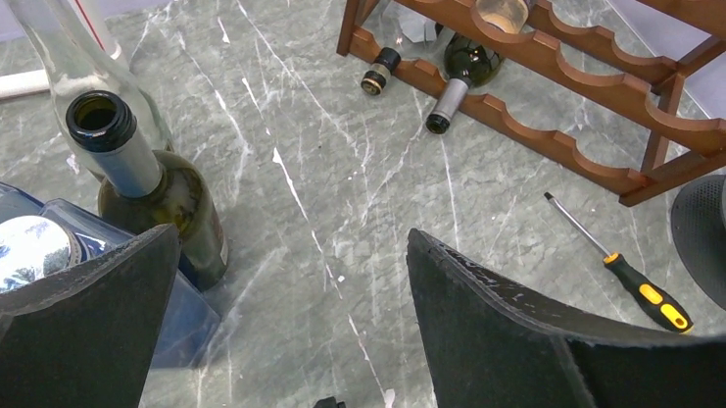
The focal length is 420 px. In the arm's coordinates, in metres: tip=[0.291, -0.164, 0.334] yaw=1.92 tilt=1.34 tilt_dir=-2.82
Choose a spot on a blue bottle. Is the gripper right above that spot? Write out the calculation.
Blue bottle: pixel (34, 245)
Where the gripper would land: (272, 340)
Error right in the image ≈ -0.091 m
Error up in the image ≈ -0.004 m
Image right, in the arm's axes = (cos(yaw), sin(yaw)) = (cos(1.92), sin(1.92)) = (-0.342, 0.940)
Image up, in the arm's axes = (-sin(yaw), cos(yaw)) = (-0.940, -0.342)
Move = error right × image right + error up × image up = -0.091 × (-0.342, 0.940) + (-0.004) × (-0.940, -0.342) = (0.035, -0.084) m
Goal = tip + move = (0.291, -0.164) + (0.035, -0.084) = (0.326, -0.248) m
Length of the move = √(0.035² + (-0.084)²) = 0.091 m
Lined up (within 0.02 m)? 0.091 ≥ 0.02, so no
